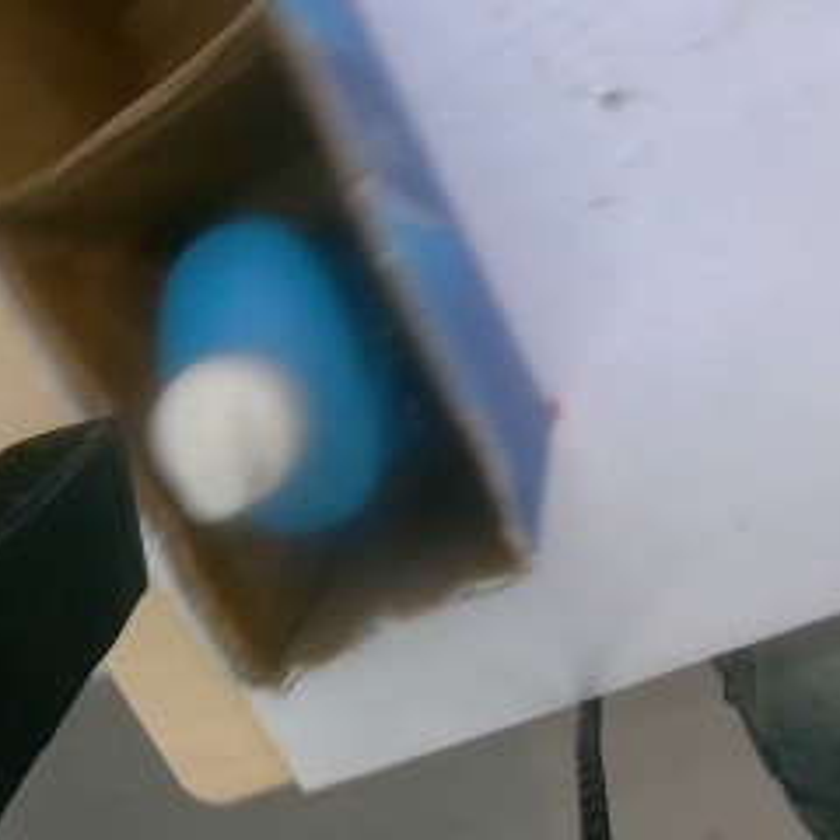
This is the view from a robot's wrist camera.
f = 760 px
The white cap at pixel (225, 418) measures 34mm across.
